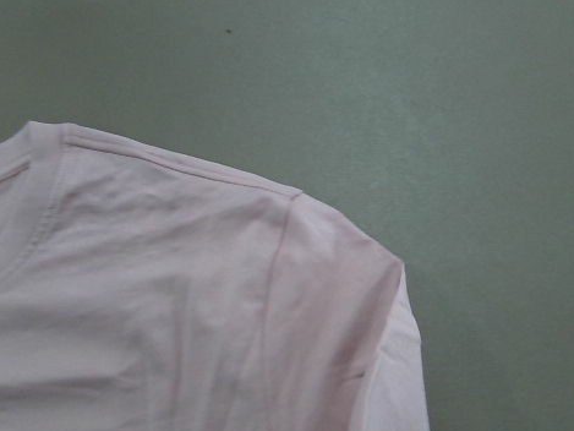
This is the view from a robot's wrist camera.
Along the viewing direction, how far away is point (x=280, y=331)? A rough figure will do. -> The camera is 26 cm from point (x=280, y=331).
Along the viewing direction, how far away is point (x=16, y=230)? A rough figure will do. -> The camera is 29 cm from point (x=16, y=230).
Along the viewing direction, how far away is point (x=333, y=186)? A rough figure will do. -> The camera is 29 cm from point (x=333, y=186).
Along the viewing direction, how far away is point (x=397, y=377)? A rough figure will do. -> The camera is 20 cm from point (x=397, y=377).
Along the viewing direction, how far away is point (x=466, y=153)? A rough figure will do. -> The camera is 29 cm from point (x=466, y=153).
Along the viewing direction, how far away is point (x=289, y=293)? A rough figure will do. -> The camera is 27 cm from point (x=289, y=293).
